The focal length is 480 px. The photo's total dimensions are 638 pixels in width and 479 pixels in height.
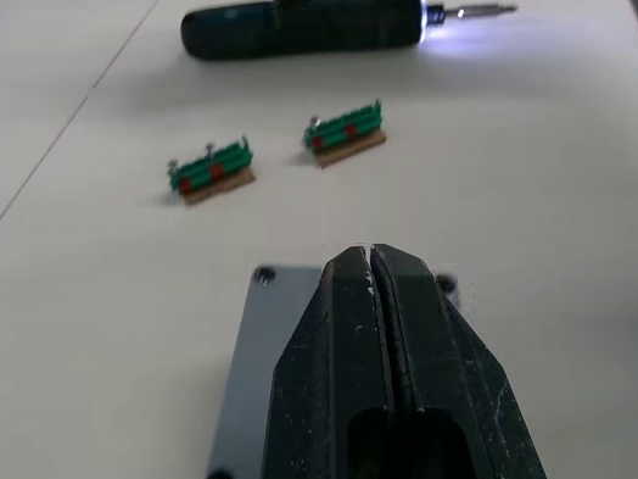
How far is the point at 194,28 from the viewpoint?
1.021 ft

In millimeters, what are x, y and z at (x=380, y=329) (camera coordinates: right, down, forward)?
(9, 13, 67)

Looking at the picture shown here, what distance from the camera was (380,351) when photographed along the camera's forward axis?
6.4 cm

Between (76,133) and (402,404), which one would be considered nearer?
(402,404)

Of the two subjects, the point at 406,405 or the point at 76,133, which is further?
the point at 76,133

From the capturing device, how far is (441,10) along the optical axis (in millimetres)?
314

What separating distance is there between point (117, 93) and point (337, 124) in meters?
0.166

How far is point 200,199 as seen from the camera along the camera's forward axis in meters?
0.258

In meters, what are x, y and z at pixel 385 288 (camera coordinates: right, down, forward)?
(0.010, 0.007, 0.073)

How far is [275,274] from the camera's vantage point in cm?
17.4

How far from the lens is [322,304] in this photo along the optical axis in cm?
7.3

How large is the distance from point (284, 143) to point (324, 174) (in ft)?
0.116

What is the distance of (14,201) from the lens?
10.54 inches

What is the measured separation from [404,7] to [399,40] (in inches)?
0.83

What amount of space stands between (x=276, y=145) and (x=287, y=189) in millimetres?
35

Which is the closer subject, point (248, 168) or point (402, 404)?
point (402, 404)

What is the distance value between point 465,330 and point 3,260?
0.255m

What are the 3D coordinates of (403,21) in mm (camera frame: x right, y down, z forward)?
(54, -140, 300)

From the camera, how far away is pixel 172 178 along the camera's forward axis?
0.811 ft

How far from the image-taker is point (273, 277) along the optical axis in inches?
6.86
